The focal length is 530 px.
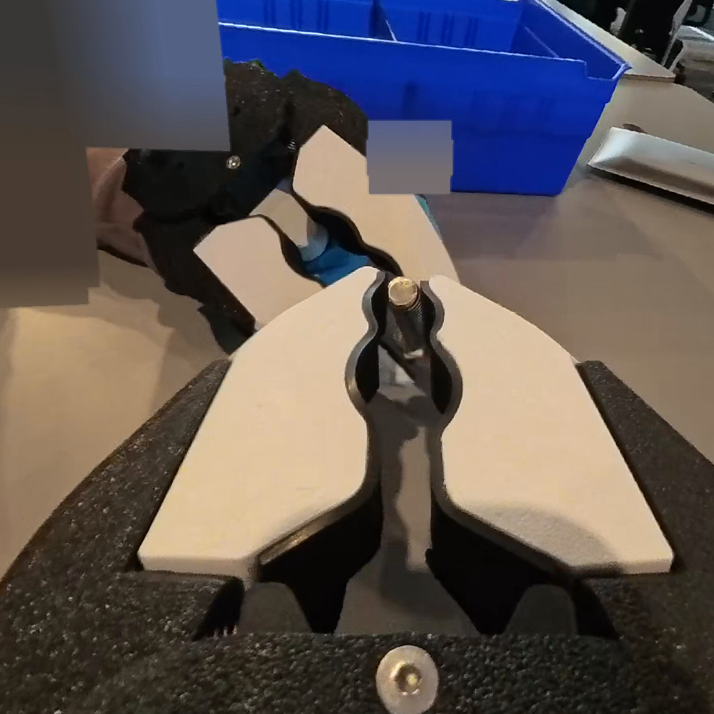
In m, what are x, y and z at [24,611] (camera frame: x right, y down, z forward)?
(-0.035, 0.027, 0.064)

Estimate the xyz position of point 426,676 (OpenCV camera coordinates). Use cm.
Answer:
(0.7, 3.0, 5.2)

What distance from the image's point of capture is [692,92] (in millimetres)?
617

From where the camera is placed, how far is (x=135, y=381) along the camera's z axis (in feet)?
0.80

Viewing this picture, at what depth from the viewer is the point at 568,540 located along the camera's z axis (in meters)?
0.06

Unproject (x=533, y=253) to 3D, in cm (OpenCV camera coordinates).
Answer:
(12.0, -7.1, 33.7)

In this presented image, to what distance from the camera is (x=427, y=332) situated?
0.12 metres

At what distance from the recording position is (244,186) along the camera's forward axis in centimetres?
20.2

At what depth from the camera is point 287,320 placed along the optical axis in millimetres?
107

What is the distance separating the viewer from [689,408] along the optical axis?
252 millimetres

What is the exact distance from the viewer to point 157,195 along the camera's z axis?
205 mm

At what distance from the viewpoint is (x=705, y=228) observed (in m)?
0.38
